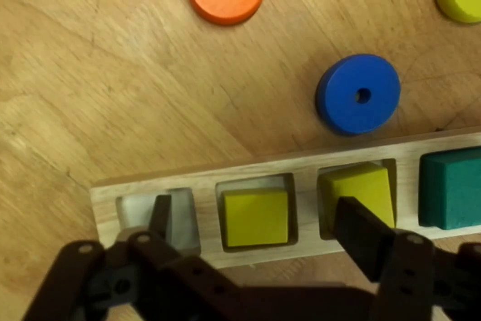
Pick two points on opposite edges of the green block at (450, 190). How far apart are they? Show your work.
Real size ~ 3.6 cm
Edges: (450, 149), (450, 229)
Size in pixels = 229 - 149 = 80 px
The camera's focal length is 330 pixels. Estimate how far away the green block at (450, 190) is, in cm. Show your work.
Depth = focal length * real size / size in pixels = 330 * 3.6 / 80 = 14.8 cm
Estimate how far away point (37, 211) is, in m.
0.18
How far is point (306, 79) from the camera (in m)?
0.17
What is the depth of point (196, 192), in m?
0.16
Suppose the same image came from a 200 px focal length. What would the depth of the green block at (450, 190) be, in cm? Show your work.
Depth = focal length * real size / size in pixels = 200 * 3.6 / 80 = 9.0 cm
